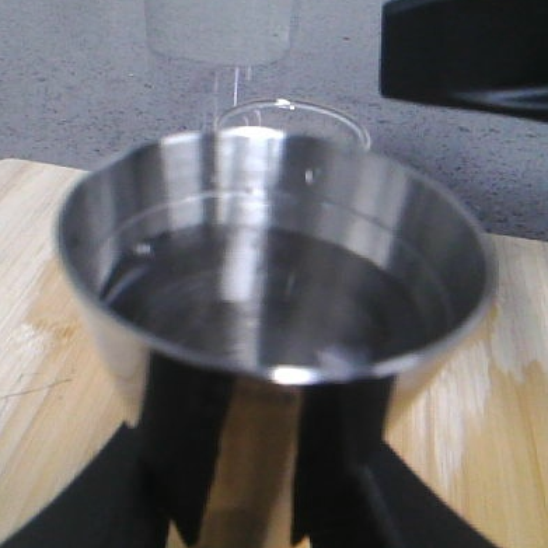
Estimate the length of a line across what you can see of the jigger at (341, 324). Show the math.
True size ≈ 4.1 cm
Opposite edges: (126, 405), (493, 267)
Apparent size = sqrt((493 - 126)^2 + (405 - 267)^2) = 392 px
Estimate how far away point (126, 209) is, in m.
0.084
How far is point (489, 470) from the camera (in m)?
0.192
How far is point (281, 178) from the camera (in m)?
0.094
